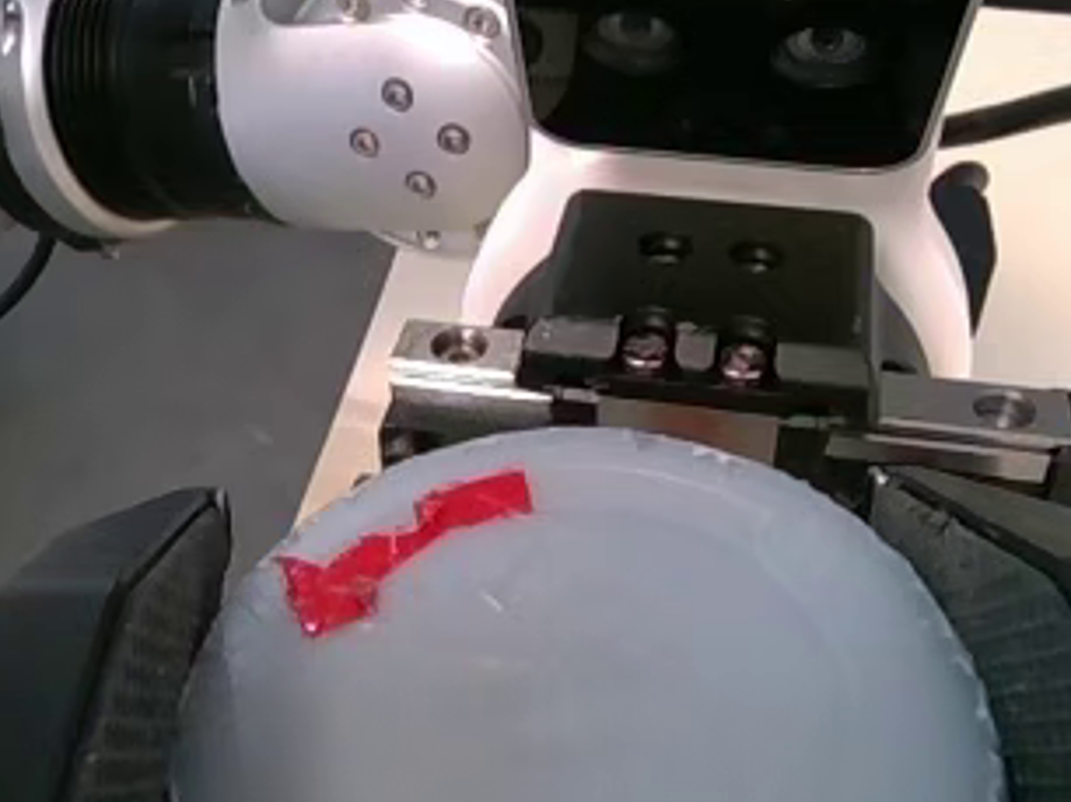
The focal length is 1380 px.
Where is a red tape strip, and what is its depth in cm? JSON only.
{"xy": [334, 593], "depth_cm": 8.7}
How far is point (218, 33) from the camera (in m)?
0.25
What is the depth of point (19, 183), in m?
0.28
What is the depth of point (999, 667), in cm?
8.5
